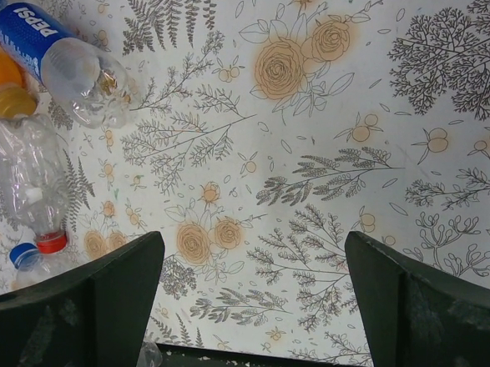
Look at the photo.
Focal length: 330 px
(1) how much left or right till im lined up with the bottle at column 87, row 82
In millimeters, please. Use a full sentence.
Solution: Measured left/right from the fingertips, the bottle at column 87, row 82 sits 135 mm to the left.
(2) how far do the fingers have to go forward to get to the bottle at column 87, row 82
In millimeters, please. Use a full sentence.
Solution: The forward offset of the bottle at column 87, row 82 from the gripper's fingertips along the tool axis is 161 mm.
